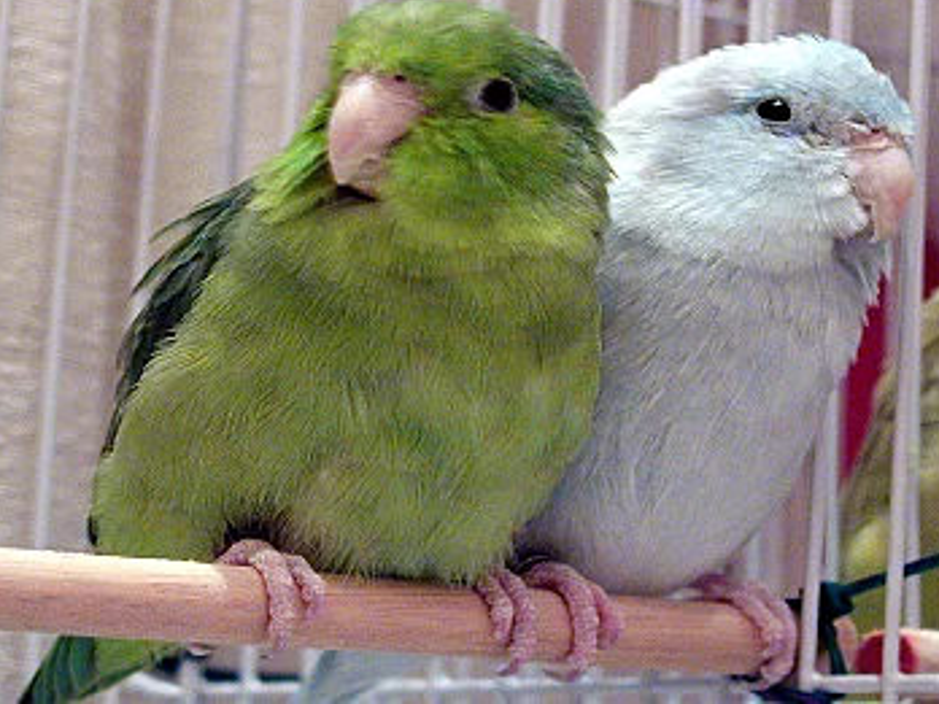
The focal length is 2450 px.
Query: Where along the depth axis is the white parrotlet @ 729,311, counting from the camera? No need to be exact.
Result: Around 35 centimeters.
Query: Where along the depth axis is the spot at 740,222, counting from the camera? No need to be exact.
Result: Around 35 centimeters.
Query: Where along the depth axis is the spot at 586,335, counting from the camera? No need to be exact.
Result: Around 34 centimeters.
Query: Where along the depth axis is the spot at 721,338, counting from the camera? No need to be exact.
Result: Around 35 centimeters.
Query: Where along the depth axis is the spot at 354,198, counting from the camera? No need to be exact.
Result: Around 33 centimeters.
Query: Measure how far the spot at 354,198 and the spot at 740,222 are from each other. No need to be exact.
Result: That's roughly 6 centimeters.
